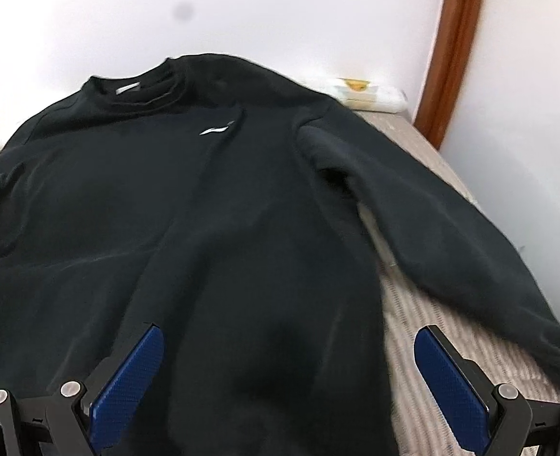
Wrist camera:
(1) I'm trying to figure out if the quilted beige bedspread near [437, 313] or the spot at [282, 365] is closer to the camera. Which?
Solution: The spot at [282, 365].
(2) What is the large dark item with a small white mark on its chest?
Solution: It is a long-sleeved top.
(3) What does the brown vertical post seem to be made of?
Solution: Wood
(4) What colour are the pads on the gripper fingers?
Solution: The pads are blue.
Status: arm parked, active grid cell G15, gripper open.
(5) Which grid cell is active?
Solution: The active grid cell is G15.
